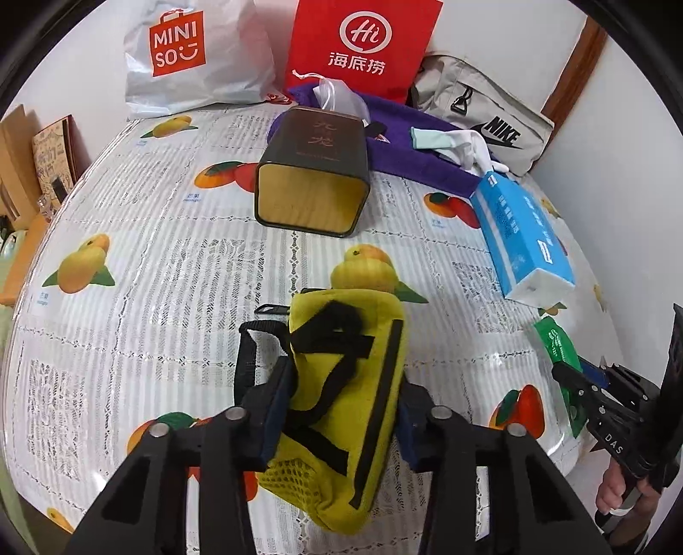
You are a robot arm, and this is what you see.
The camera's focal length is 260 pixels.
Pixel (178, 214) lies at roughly 19 centimeters from the camera.
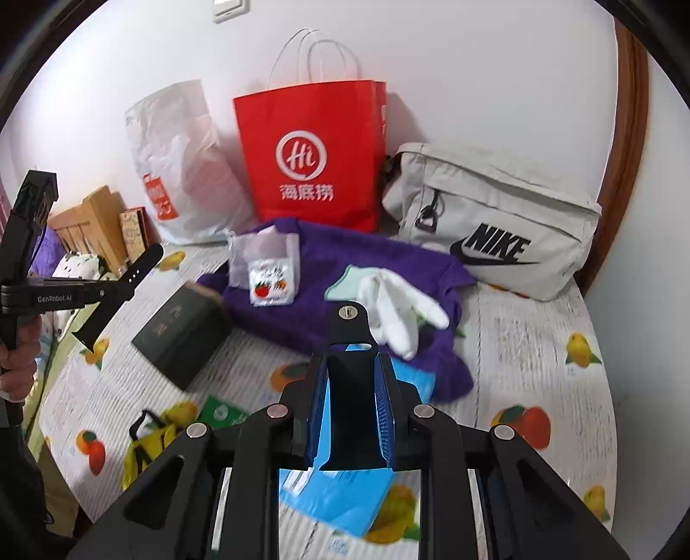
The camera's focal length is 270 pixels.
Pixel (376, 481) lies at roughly 16 centimeters from the camera.
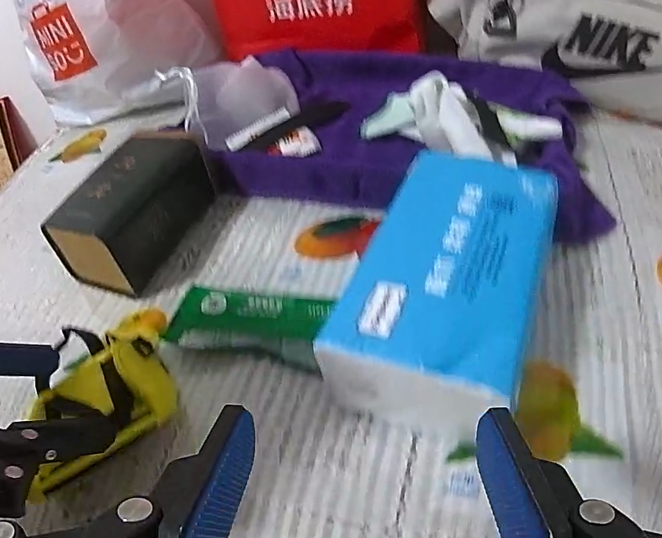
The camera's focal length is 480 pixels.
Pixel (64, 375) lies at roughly 28 centimeters from the camera.
